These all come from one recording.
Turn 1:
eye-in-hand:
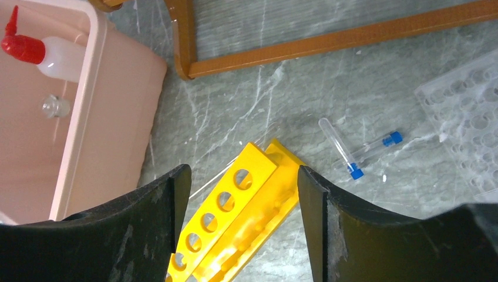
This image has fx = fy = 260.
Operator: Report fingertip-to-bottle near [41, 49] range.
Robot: 368 millimeters
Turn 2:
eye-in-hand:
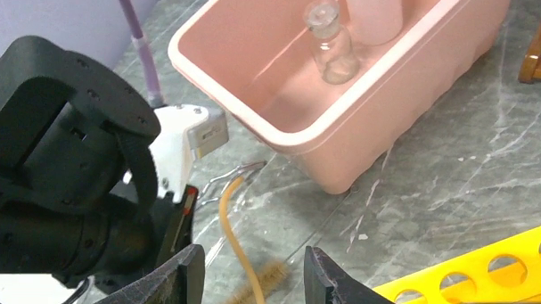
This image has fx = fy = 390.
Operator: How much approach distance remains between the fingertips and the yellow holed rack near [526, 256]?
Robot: 52 millimeters
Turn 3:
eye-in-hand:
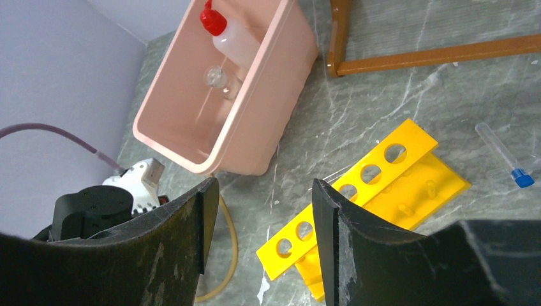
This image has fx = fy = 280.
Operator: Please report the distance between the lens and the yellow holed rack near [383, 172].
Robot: 279 millimeters
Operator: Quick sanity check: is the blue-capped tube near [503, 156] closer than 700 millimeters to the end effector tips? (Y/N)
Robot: Y
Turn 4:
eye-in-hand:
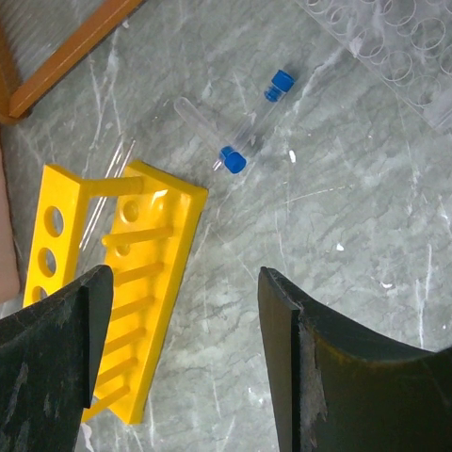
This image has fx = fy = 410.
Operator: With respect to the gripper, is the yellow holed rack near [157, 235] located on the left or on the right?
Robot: left
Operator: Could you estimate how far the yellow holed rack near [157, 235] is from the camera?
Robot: 311 millimeters
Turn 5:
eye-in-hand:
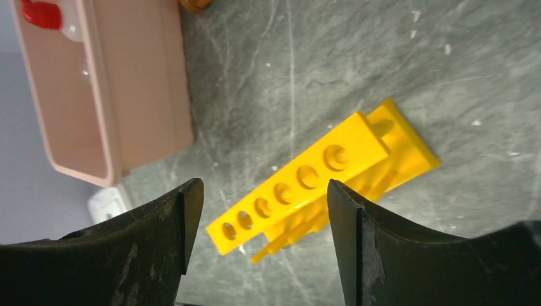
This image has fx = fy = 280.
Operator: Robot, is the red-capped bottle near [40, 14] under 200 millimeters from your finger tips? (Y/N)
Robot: N
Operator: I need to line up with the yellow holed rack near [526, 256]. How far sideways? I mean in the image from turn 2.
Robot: 168 millimeters to the right
